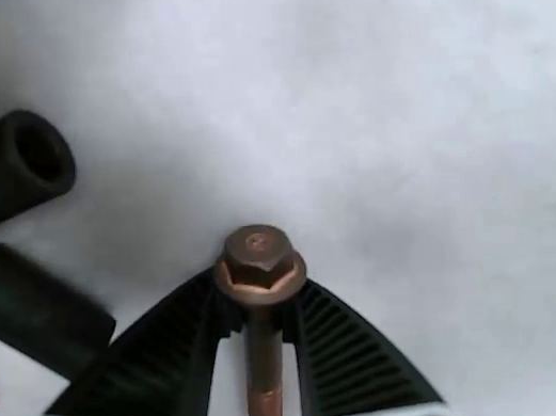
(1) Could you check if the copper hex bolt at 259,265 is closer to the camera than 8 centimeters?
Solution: No
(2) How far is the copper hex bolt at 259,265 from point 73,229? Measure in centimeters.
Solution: Roughly 4.8 centimeters
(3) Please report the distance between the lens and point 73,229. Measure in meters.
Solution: Roughly 0.120 meters
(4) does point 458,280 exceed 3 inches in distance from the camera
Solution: Yes
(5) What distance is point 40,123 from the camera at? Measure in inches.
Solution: Roughly 4.1 inches
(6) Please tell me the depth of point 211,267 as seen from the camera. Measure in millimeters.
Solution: Roughly 124 millimeters
